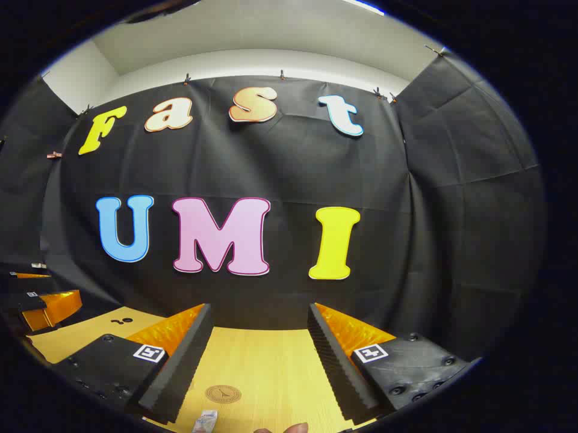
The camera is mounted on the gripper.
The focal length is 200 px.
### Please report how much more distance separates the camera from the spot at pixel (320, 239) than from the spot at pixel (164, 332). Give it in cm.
approximately 61.5 cm

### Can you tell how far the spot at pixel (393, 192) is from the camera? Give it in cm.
approximately 73.8 cm

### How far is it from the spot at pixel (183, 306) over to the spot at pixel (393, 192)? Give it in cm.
approximately 103.5 cm

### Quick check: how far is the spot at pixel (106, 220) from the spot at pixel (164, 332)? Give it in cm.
approximately 86.1 cm

